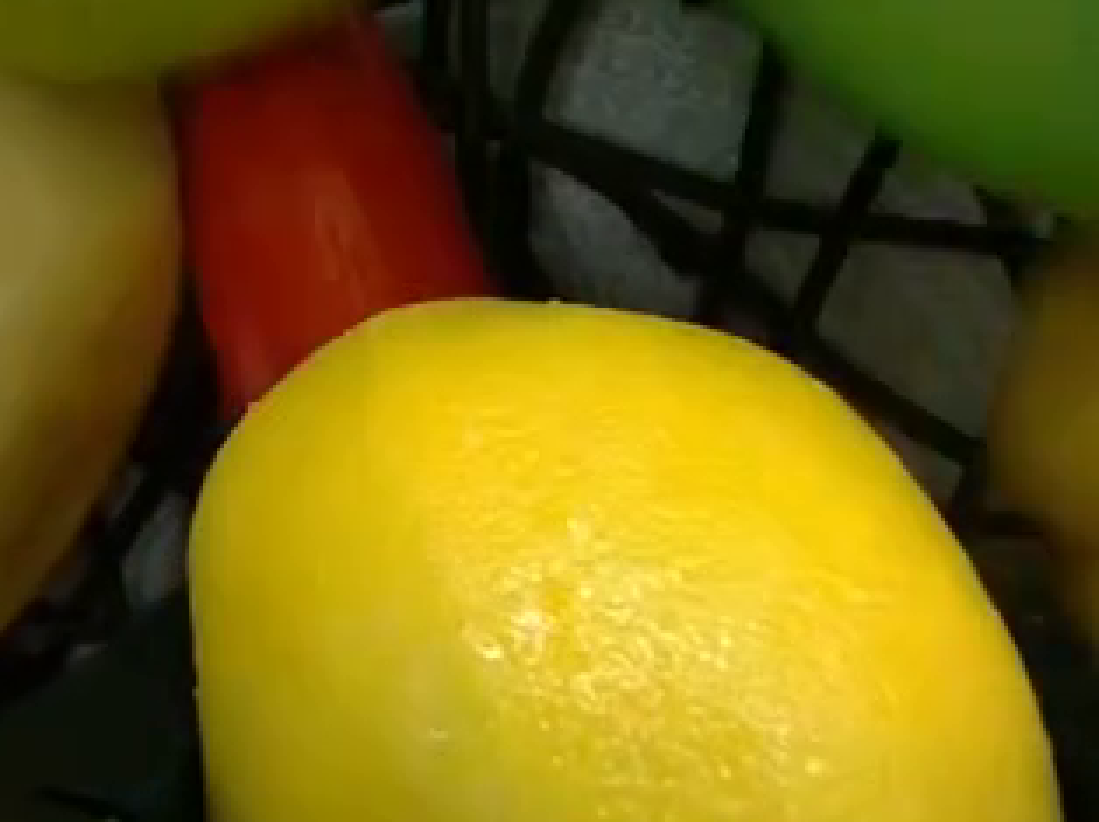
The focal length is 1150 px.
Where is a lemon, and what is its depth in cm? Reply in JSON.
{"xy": [642, 690], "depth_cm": 6.2}
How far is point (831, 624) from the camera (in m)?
0.064
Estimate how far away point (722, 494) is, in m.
0.069
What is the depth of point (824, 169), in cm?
13.9
